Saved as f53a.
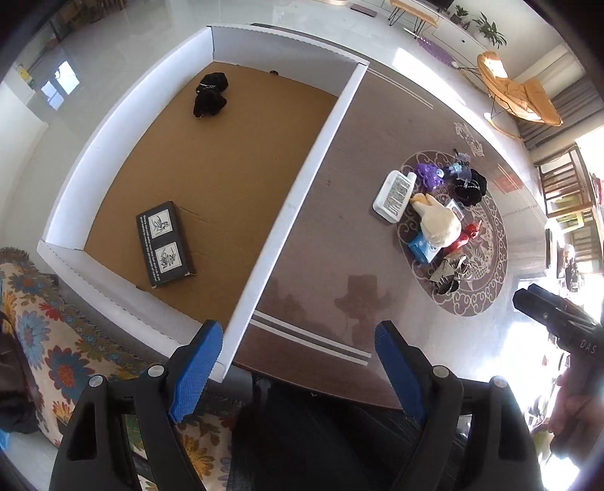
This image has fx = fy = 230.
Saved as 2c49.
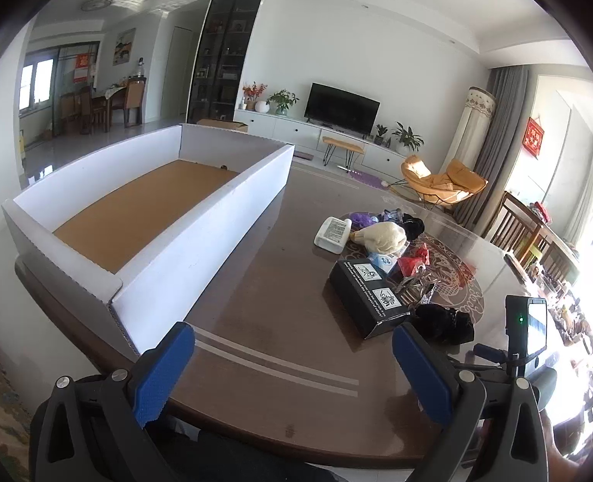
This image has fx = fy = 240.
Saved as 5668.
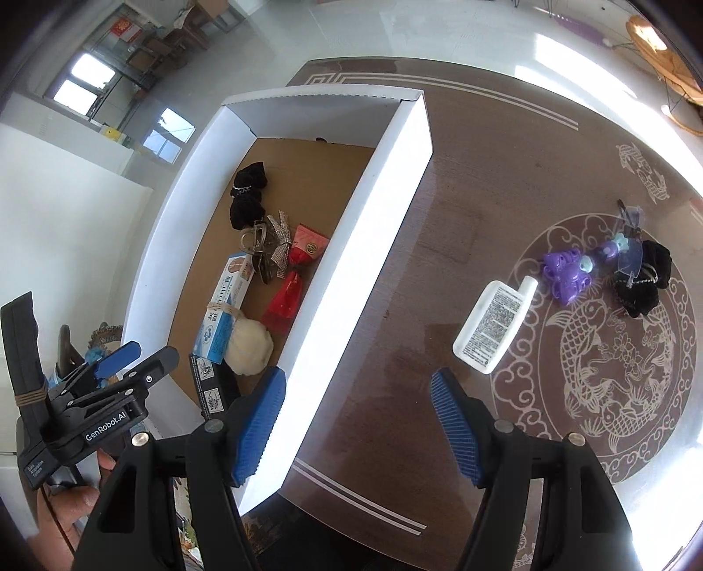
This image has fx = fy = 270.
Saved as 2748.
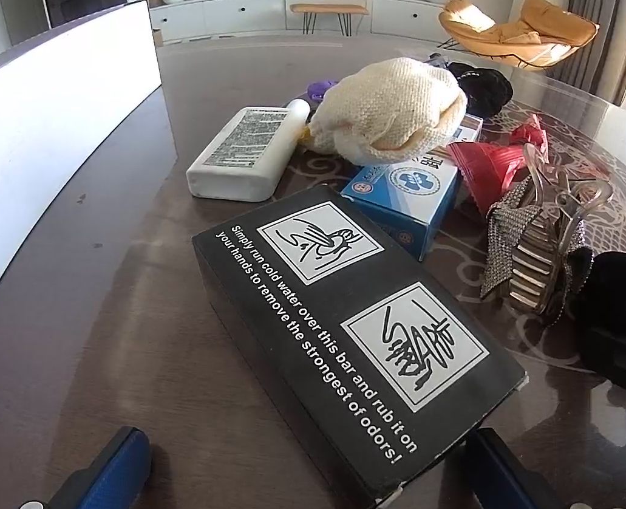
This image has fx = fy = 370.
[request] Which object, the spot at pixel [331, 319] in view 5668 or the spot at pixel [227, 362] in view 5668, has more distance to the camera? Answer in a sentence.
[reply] I'd go with the spot at pixel [227, 362] in view 5668.
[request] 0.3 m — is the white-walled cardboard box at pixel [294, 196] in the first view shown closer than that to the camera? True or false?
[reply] true
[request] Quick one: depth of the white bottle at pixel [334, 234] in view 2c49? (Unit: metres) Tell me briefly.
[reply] About 0.391 m from the camera.
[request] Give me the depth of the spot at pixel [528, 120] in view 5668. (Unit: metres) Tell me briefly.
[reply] Roughly 0.252 m.
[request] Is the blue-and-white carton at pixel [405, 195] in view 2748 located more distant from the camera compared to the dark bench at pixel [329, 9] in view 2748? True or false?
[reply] false
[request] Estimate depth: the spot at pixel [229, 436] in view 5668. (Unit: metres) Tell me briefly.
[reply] Roughly 0.070 m.
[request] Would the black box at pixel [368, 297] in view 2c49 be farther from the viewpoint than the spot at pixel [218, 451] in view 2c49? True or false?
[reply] true
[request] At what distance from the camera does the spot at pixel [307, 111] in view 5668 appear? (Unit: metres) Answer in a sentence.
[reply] That's 0.276 m.
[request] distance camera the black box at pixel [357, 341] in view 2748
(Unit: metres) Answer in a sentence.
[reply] The camera is 0.094 m from the black box at pixel [357, 341] in view 2748.
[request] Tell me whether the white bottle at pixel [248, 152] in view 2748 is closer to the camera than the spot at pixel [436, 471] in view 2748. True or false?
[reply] false
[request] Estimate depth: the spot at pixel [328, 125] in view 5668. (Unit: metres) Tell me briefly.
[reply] Maybe 0.294 m.
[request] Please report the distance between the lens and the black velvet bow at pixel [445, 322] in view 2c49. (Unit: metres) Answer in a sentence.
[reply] It's 0.252 m away.
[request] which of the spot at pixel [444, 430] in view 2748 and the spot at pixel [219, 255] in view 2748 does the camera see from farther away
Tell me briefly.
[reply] Probably the spot at pixel [219, 255] in view 2748.
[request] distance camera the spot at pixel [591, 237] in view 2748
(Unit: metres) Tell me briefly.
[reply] Roughly 0.188 m from the viewpoint.
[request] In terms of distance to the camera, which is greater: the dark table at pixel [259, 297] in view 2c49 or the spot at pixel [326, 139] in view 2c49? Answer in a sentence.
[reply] The spot at pixel [326, 139] in view 2c49 is the more distant one.
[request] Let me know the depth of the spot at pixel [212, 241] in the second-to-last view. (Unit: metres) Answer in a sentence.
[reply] I'd estimate 0.385 m.
